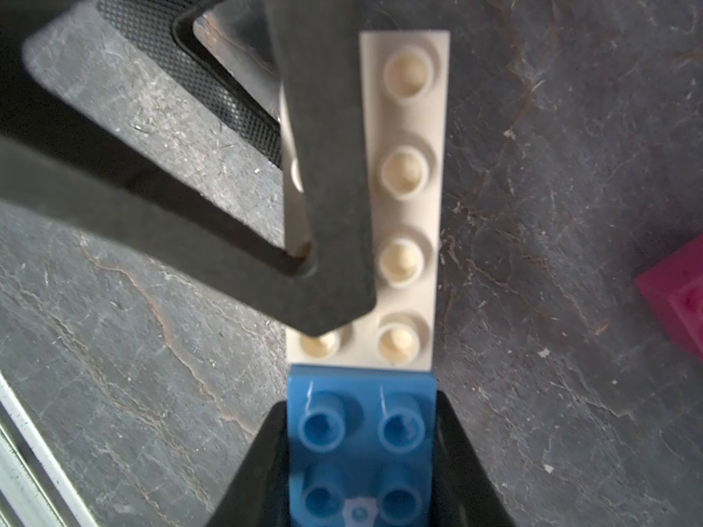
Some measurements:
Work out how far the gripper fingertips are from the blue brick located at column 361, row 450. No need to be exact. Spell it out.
One inch
